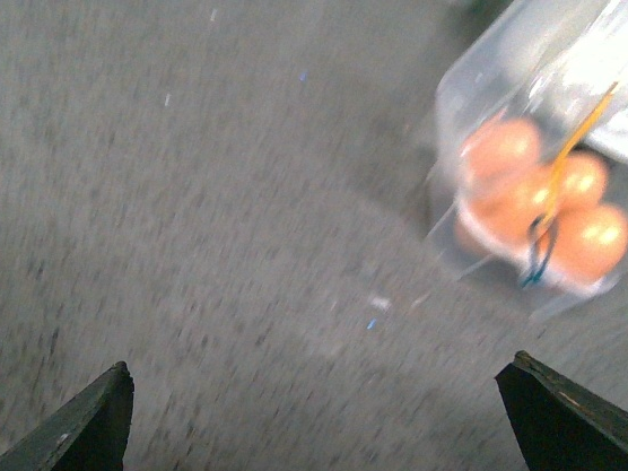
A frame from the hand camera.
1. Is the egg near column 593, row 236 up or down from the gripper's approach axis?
down
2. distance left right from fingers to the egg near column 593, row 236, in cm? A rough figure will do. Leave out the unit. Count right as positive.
15
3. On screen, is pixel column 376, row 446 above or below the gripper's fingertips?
below
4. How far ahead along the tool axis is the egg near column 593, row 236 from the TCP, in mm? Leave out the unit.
122
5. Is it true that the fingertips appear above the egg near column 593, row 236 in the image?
no
